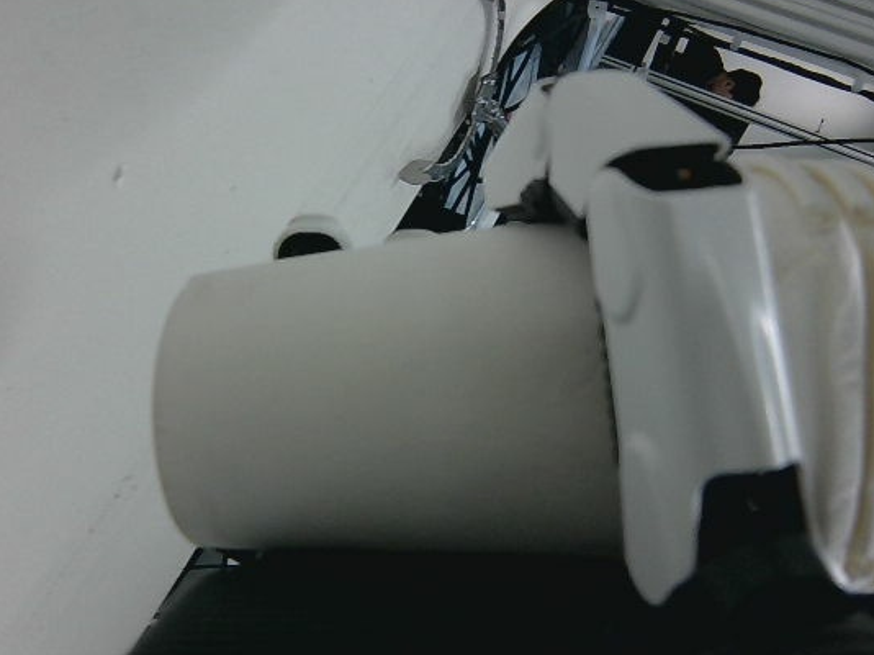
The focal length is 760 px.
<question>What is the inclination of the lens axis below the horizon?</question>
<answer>12 deg</answer>
